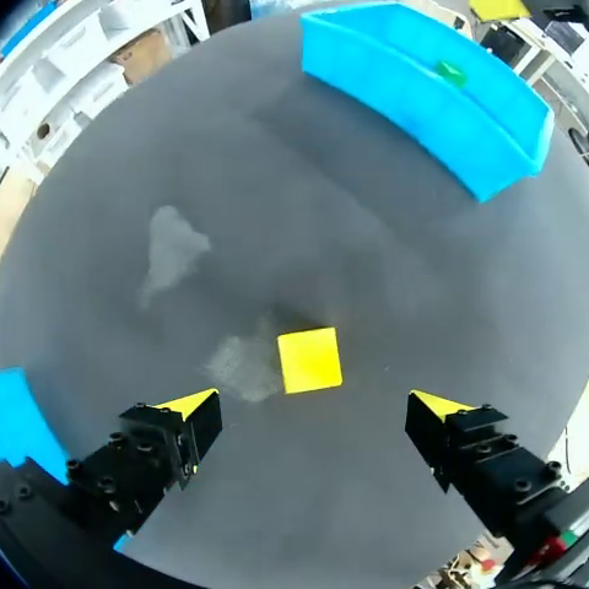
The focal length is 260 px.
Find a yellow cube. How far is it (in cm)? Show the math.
Pixel: (309, 360)
Edge pixels: (305, 330), (314, 391)
Apparent size = √((314 - 305)² + (391 - 330)²) = 62 px
Actual size ≈ 3.2 cm
Distance from the camera = focal length · actual size / apparent size = 260 · 3.2 / 62 = 13.4 cm
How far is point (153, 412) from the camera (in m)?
0.071
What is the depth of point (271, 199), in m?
0.170
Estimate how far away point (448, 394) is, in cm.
16.3
